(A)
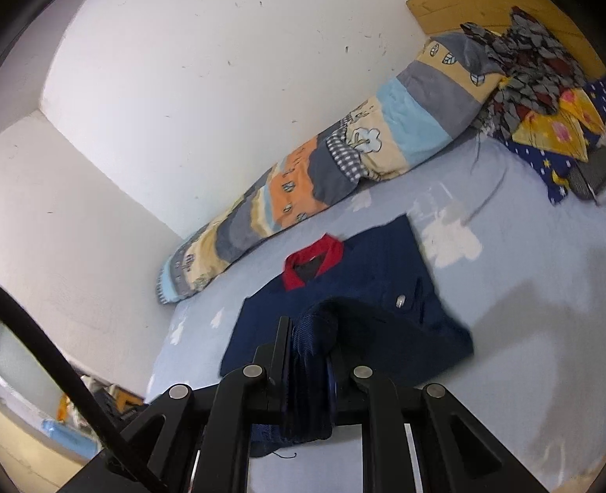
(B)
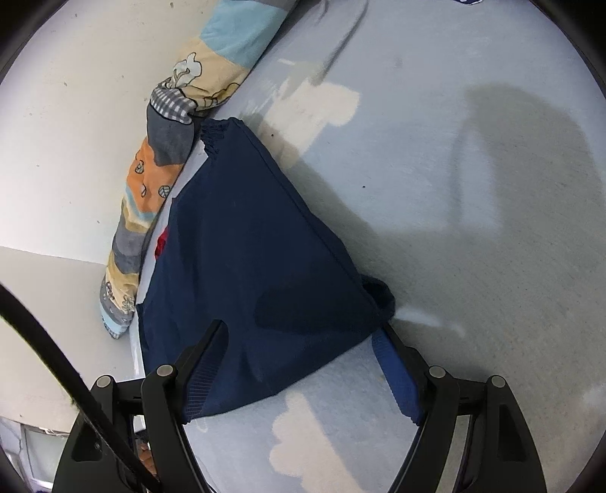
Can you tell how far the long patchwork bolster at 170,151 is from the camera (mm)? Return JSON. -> {"estimate_mm": 408}
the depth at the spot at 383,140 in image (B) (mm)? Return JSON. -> {"estimate_mm": 108}
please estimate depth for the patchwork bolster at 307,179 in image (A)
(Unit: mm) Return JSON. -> {"estimate_mm": 703}
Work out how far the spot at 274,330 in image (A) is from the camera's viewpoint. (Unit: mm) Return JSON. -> {"estimate_mm": 498}
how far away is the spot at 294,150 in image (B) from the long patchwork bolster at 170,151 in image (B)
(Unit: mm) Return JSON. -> {"estimate_mm": 396}
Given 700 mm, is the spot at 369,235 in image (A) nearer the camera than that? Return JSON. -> {"estimate": true}
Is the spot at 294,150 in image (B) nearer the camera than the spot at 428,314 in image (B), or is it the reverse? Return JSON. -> {"estimate": "spot at 428,314 in image (B)"}
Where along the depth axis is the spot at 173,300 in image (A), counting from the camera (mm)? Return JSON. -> {"estimate_mm": 1132}
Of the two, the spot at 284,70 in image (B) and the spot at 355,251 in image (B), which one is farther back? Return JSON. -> {"estimate": "spot at 284,70 in image (B)"}
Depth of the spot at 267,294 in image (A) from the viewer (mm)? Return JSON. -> {"estimate_mm": 610}
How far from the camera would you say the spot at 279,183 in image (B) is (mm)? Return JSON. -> {"estimate_mm": 148}
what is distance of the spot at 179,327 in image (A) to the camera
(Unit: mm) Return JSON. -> {"estimate_mm": 967}
